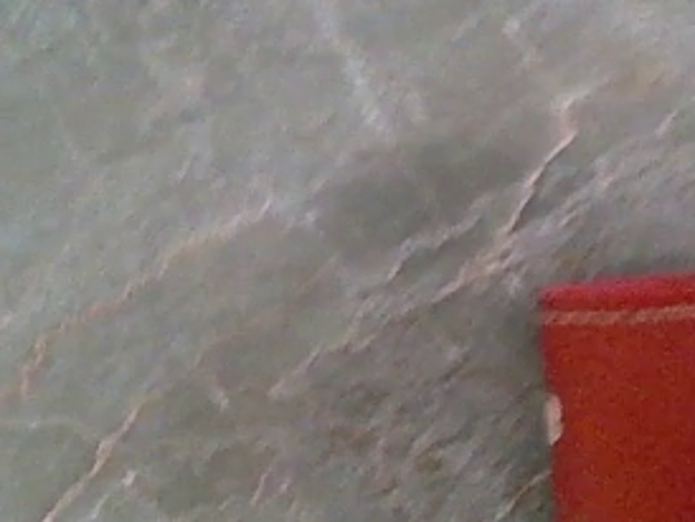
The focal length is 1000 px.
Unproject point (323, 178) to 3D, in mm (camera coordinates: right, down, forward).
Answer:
(-3, -11, 135)

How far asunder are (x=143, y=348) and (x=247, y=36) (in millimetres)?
44

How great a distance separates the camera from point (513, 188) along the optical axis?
0.13 m

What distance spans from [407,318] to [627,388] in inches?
1.23

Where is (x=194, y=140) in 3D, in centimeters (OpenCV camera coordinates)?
(-2.0, -1.6, 13.6)

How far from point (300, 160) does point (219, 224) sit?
1.4 cm

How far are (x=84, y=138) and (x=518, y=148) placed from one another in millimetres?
57

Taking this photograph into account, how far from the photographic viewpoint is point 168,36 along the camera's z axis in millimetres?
136

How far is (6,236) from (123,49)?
2.9 centimetres

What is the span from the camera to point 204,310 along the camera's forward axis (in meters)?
0.14

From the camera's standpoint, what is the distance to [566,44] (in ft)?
0.43

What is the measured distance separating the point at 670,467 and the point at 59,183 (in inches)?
3.45

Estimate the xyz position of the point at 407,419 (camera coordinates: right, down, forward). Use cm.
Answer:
(0.8, 2.2, 13.6)

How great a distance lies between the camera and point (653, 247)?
13.1cm

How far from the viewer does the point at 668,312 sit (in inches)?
4.68

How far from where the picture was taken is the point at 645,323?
0.12 m

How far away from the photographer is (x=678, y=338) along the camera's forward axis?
0.12m

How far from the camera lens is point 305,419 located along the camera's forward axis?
137 mm
